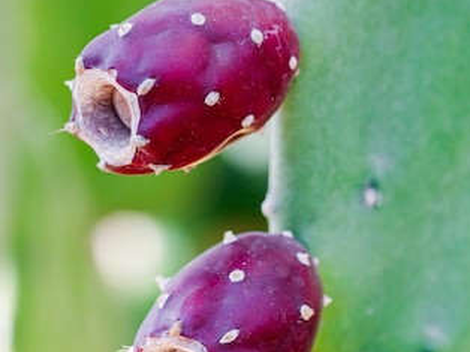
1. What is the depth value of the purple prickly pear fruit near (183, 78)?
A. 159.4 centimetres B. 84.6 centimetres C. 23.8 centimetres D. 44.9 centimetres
D
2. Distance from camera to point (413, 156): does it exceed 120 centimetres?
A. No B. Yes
A
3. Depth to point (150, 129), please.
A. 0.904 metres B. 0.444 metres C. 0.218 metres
B
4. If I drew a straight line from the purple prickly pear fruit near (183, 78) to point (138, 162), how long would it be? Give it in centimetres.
2.1 centimetres.
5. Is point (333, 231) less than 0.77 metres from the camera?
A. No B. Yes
B
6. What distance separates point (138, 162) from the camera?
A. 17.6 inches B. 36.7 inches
A
